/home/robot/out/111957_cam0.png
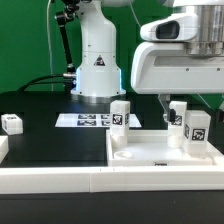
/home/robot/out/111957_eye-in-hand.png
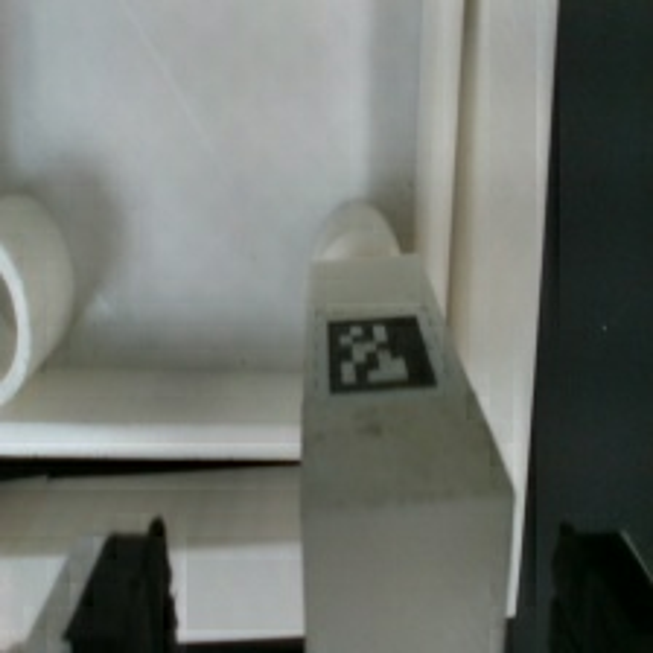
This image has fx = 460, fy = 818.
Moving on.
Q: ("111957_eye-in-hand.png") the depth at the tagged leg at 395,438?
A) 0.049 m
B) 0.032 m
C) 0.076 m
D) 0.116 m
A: C) 0.076 m
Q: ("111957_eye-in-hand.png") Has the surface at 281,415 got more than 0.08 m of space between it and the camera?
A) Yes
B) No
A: A) Yes
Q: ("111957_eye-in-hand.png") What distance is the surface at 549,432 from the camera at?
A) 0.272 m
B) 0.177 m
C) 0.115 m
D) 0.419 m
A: B) 0.177 m
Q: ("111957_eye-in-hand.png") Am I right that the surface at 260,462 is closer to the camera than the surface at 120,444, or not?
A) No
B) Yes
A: A) No
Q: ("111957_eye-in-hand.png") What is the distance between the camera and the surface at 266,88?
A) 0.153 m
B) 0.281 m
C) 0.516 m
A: A) 0.153 m
